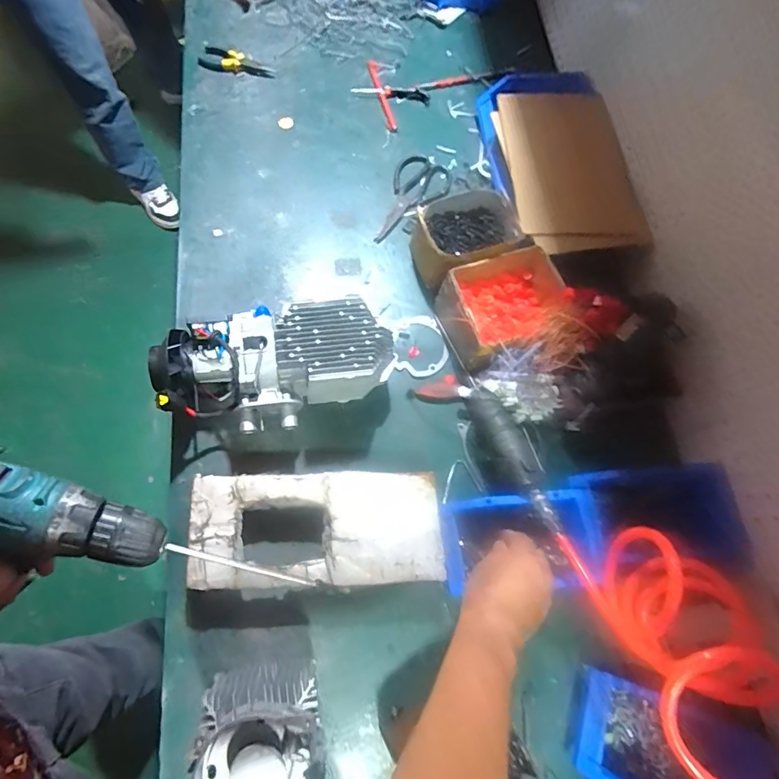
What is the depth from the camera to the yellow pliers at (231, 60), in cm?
93.0
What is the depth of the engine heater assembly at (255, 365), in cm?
66.8
